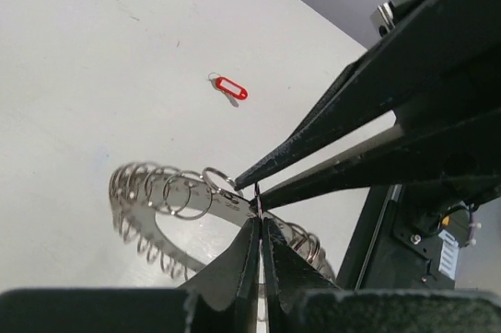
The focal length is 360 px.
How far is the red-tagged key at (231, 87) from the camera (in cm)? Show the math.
Physical span ~ 4.9 cm
Edges: (216, 80), (247, 96)
Span in pixels = sqrt((247 - 216)**2 + (96 - 80)**2) = 35 px
Distance = focal length * physical span / span in pixels = 360 * 4.9 / 35 = 50.4 cm
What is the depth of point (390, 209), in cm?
51.9
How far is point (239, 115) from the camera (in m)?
0.496
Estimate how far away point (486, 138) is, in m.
0.099
